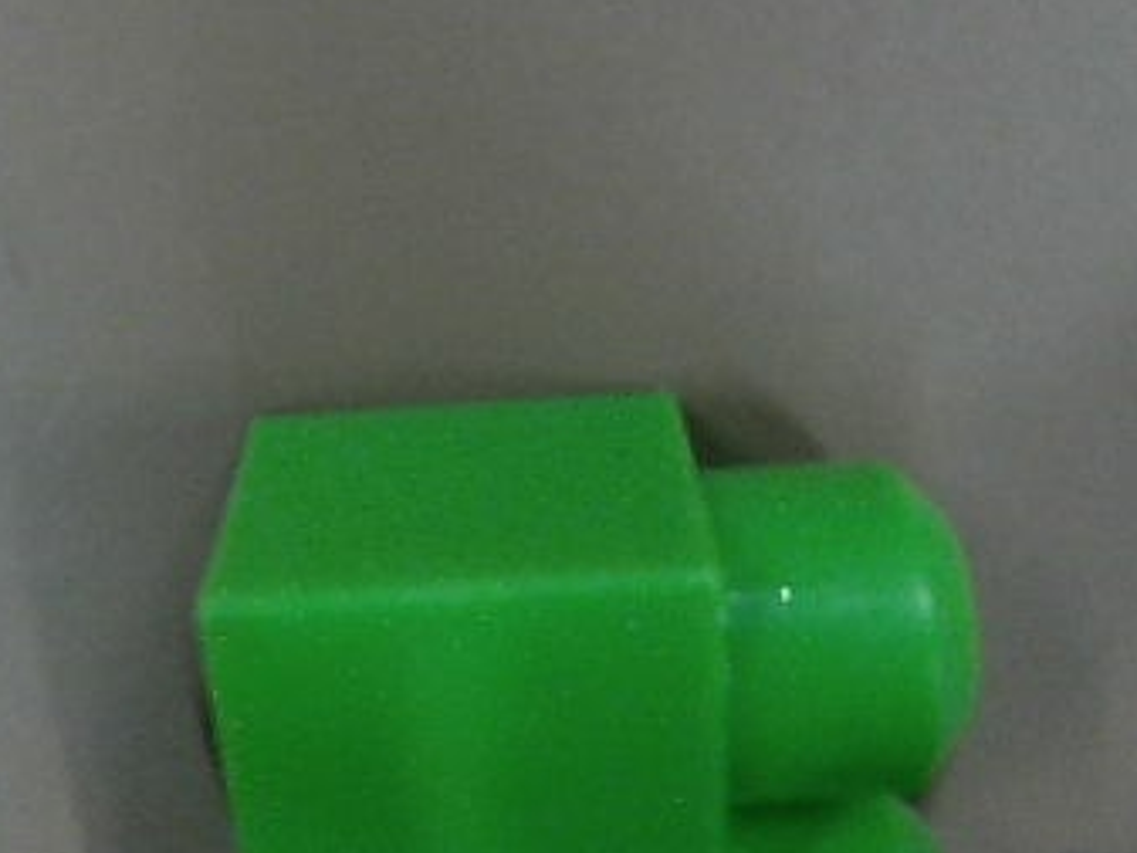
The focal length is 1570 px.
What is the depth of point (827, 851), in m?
0.13
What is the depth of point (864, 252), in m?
0.13
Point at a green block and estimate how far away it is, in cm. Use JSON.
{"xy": [583, 709], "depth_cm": 11.5}
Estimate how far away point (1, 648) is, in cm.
15.2
